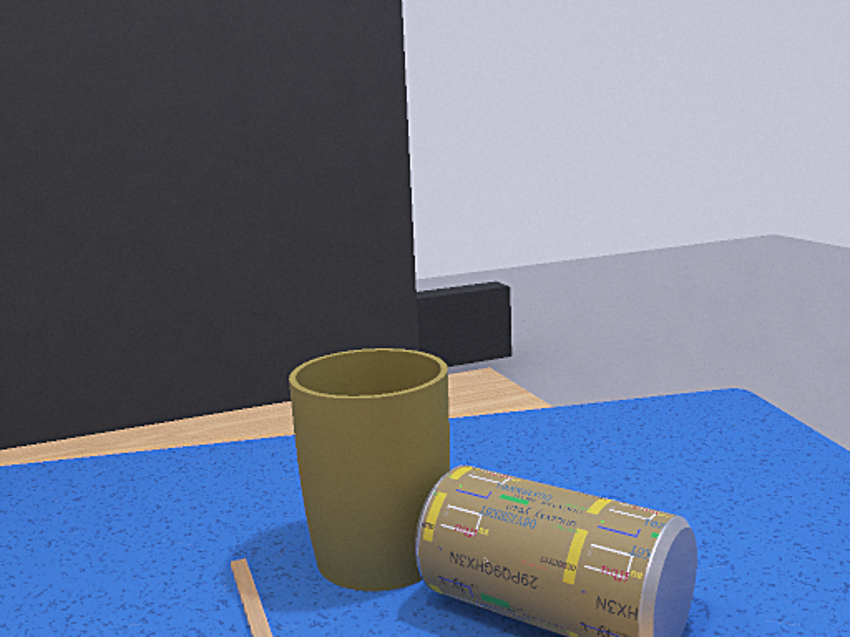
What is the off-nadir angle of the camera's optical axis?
approximately 75°
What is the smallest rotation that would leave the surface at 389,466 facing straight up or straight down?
approximately 89°
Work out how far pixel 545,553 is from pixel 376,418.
approximately 10.3 centimeters
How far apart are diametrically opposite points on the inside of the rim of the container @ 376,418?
approximately 7.8 centimeters
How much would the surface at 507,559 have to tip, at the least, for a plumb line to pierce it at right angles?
approximately 69°
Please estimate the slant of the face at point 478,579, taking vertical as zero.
approximately 4°
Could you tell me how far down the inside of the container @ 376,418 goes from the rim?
approximately 10.7 centimeters
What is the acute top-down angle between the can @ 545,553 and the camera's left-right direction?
approximately 35°
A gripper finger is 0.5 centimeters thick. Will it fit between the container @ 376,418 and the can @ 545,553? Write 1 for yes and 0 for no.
1
